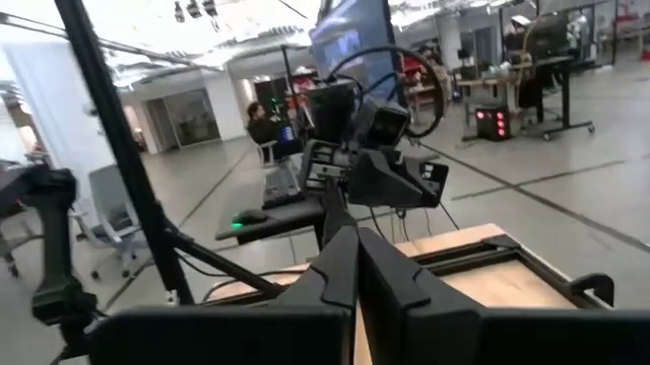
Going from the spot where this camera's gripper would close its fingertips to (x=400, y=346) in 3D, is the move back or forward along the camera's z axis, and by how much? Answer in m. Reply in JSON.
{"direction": "back", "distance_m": 0.047}

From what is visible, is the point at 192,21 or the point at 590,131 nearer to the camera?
the point at 590,131

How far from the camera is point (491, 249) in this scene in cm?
74.5

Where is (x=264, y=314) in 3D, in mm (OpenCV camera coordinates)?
(-6, 14, 35)

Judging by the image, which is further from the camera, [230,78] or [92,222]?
[230,78]

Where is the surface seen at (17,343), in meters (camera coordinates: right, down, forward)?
(-2.086, 1.083, 2.220)

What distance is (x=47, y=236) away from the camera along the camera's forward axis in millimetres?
695

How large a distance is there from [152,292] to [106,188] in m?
1.069

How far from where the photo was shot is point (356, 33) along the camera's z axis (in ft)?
3.227

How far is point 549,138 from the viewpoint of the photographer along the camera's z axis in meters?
4.212

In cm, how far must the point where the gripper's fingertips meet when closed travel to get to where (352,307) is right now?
5.0

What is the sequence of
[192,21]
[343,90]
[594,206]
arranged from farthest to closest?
1. [192,21]
2. [594,206]
3. [343,90]

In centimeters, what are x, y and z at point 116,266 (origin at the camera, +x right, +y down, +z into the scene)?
(-200.2, 79.0, 312.7)

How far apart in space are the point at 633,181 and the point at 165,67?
553.0 cm

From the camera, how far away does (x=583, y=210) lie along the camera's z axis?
2482 millimetres

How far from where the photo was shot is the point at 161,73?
4.735 m

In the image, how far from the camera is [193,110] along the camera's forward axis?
195.62 inches

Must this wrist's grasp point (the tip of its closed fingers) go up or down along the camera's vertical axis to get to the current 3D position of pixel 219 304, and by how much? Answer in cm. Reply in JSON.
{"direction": "down", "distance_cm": 25.9}

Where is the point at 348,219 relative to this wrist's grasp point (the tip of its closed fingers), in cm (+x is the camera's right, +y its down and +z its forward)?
(3.8, 5.4, 56.5)

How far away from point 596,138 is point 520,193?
69.90 inches

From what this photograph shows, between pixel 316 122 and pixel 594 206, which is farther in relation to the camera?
pixel 594 206

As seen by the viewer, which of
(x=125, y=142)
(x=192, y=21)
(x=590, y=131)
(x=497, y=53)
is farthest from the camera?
(x=497, y=53)

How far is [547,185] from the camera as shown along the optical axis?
3.007 m

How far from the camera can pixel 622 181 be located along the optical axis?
2753 mm

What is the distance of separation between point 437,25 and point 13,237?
19.223 ft

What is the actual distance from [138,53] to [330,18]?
4.523 m

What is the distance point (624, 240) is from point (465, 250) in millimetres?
2039
